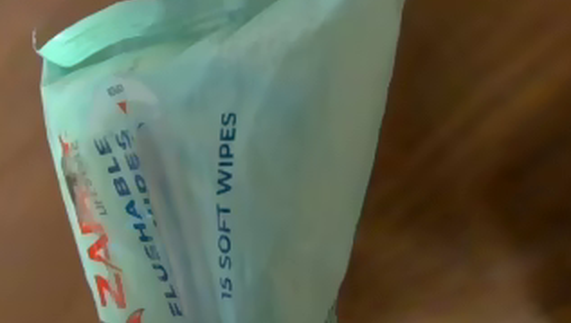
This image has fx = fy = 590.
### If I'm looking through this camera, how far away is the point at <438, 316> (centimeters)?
13.8 cm

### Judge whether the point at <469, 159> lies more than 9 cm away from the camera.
Yes

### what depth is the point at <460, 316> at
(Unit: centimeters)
13.6 cm

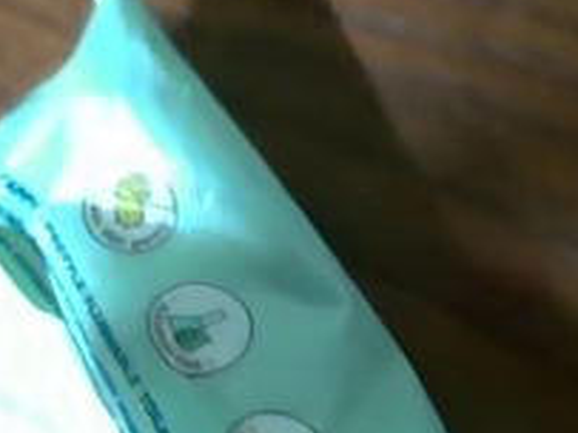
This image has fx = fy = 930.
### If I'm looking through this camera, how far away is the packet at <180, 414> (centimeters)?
10.9 cm

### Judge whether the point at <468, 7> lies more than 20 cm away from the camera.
No

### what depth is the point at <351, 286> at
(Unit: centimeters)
12.3 cm

